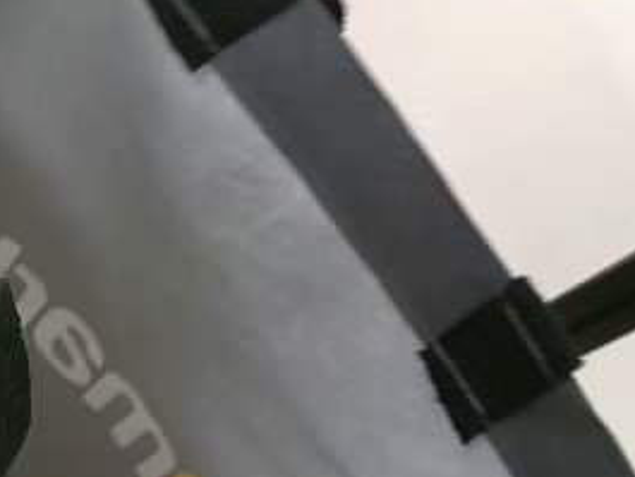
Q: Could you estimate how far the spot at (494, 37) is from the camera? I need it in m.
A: 0.572
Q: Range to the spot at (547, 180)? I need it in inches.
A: 22.8
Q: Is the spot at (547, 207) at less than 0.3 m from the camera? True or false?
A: false
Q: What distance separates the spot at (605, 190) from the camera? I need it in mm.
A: 554
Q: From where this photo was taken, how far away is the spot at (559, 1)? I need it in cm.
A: 53.4
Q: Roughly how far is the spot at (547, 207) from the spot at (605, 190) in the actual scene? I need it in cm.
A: 4.3
